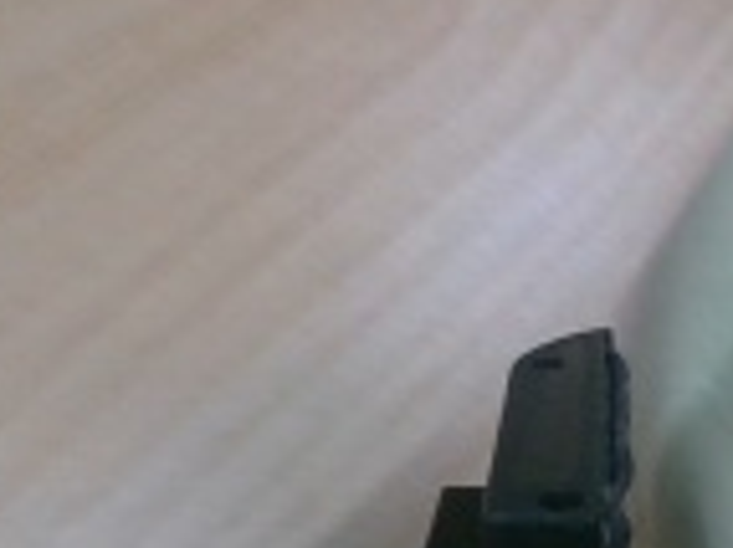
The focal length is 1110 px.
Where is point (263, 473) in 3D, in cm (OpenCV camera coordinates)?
(-1.2, 2.5, 13.9)

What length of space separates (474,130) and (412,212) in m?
0.016

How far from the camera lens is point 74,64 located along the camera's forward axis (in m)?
0.176

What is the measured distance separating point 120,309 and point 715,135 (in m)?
0.086

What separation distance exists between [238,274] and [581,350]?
0.207ft

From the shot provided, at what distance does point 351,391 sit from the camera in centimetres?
14.4

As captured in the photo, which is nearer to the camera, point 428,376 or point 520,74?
point 428,376

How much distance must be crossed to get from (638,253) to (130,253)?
0.223 feet

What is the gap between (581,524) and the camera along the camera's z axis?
0.246 ft

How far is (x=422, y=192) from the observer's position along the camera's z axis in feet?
0.520

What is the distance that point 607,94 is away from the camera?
0.164 meters

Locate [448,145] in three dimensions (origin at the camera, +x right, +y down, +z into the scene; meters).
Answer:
(0.012, -0.018, 0.162)

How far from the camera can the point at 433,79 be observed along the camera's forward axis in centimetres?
16.9

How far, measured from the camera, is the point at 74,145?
0.168 m

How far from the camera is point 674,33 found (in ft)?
0.555

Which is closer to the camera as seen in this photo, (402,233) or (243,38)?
(402,233)

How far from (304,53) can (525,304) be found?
5.3cm

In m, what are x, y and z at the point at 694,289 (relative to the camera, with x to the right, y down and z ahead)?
(0.041, 0.002, 0.136)

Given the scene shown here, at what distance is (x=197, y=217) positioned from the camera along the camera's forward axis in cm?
16.0

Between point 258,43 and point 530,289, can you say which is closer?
point 530,289
